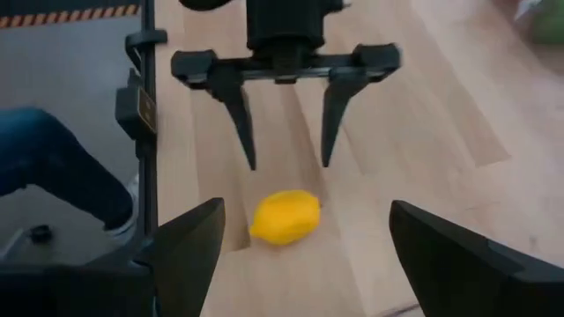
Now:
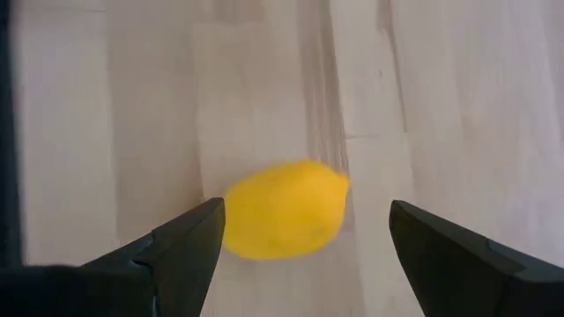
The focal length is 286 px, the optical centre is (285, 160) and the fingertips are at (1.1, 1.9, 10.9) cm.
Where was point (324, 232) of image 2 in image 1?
[309, 225]
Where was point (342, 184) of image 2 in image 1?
[315, 199]
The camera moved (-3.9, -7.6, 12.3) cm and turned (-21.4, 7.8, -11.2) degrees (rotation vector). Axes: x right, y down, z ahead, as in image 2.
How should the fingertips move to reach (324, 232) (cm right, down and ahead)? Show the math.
Same point in image 1: (309, 225)
Lens distortion: small
Without the rotation = (309, 225) rotated by (21.4, -7.8, 11.2) degrees = (267, 117)
Disparity in y = 117 - 232 = -115 px
Pixels from centre = 117 - 160 = -43 px
Depth = (focal length · move down - pixels from centre · move ahead) / disparity = (286 · (-7.6) - (-43) · 12.3) / (-115) = (-2173.6 - (-528.9)) / (-115) = -1644.7 / (-115) = 14.3 cm
Right of the camera = (x - centre x) · depth / focal length = (324 - 285) · 14.3 / 286 = 2.0 cm
Down from the camera = (y - centre y) · depth / focal length = (232 - 160) · 14.3 / 286 = 3.6 cm
Offset = (right, down, depth) - fingertips = (2.0, 3.6, 14.3) - (1.1, 1.9, 10.9) = (0.9, 1.7, 3.4) cm
Between the fingers? no
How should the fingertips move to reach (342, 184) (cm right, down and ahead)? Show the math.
Same point in image 1: (315, 199)
Lens distortion: small
Without the rotation = (315, 199) rotated by (21.4, -7.8, 11.2) degrees = (278, 93)
Disparity in y = 93 - 184 = -91 px
Pixels from centre = 93 - 160 = -67 px
Depth = (focal length · move down - pixels from centre · move ahead) / disparity = (286 · (-7.6) - (-67) · 12.3) / (-91) = (-2173.6 - (-824.1)) / (-91) = -1349.5 / (-91) = 14.8 cm
Right of the camera = (x - centre x) · depth / focal length = (342 - 285) · 14.8 / 286 = 2.9 cm
Down from the camera = (y - centre y) · depth / focal length = (184 - 160) · 14.8 / 286 = 1.2 cm
Offset = (right, down, depth) - fingertips = (2.9, 1.2, 14.8) - (1.1, 1.9, 10.9) = (1.8, -0.7, 3.9) cm
Between the fingers? no
